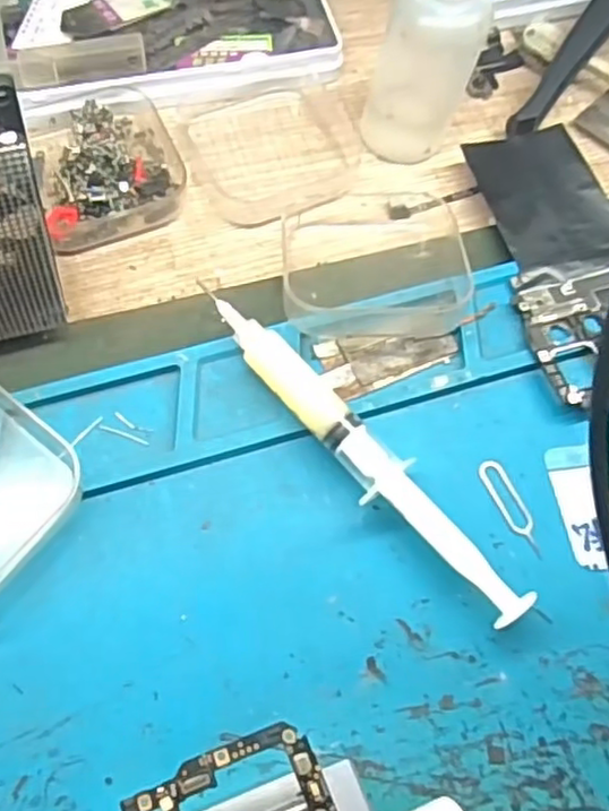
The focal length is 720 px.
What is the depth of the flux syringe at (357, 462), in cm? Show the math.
Opposite edges: (210, 293), (524, 615)
Actual span: about 14.2 cm
Apparent span = sqrt((524 - 210)^2 + (615 - 293)^2) = 450 px
Distance from the camera = focal length * actual span / apparent span = 720 * 14.2 / 450 = 22.7 cm
